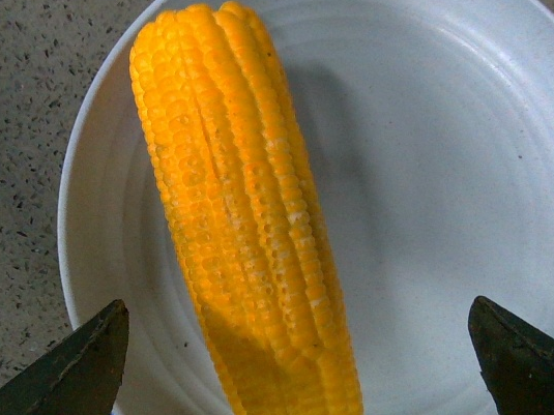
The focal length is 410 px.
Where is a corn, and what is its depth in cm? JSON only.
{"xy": [227, 150], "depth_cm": 11.9}
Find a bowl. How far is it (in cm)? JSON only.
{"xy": [443, 90], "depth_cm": 18.6}
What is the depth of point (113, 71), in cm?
14.0
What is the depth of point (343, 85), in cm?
17.8
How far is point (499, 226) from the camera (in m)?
0.182
